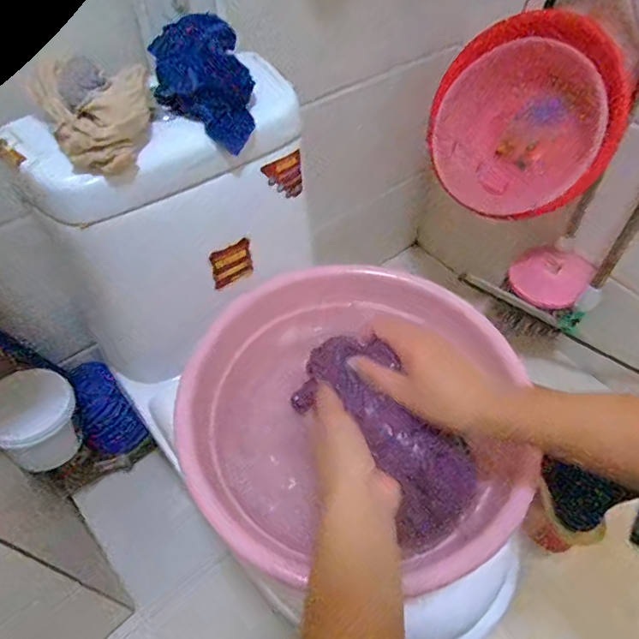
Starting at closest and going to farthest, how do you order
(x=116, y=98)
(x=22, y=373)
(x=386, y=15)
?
1. (x=116, y=98)
2. (x=22, y=373)
3. (x=386, y=15)

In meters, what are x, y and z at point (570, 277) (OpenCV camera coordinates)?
(0.549, -0.093, 1.069)

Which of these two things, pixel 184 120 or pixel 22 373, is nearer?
pixel 184 120

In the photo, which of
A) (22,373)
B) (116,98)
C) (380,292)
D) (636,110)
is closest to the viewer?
(116,98)

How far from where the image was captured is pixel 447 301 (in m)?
0.606

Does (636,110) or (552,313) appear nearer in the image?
(636,110)

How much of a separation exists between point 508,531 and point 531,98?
780mm

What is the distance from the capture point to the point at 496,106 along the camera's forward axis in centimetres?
94.8

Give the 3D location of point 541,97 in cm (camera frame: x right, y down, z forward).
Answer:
(40.8, -40.8, 89.8)

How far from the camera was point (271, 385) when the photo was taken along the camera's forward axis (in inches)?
23.93

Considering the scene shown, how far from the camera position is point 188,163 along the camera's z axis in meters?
0.566

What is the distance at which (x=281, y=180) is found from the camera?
635 mm

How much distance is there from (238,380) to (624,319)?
84.0cm

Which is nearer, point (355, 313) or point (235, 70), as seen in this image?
point (235, 70)

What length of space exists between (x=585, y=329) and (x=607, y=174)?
32.1 cm

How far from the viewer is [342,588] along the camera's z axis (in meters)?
0.349

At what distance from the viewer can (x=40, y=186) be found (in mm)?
499

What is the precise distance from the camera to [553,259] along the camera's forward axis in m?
1.073

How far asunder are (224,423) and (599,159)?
2.745 ft

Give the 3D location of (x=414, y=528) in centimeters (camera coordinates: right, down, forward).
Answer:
(9.0, 19.7, 46.3)

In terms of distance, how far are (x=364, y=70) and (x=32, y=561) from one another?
1.015 meters

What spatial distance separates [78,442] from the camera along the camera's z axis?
0.827 m

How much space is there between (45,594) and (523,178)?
1049mm
